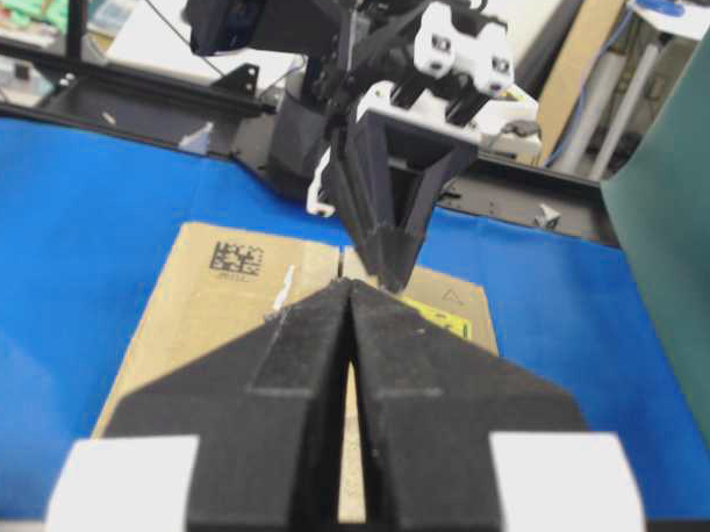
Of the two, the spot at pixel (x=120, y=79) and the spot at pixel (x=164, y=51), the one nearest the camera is the spot at pixel (x=120, y=79).
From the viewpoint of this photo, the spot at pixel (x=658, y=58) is 2471 millimeters away.
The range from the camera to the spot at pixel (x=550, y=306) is 716 millimeters.
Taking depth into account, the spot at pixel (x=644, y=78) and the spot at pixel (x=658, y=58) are 73 millimeters apart.
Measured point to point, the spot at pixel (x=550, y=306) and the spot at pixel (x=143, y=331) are 440 millimeters apart.
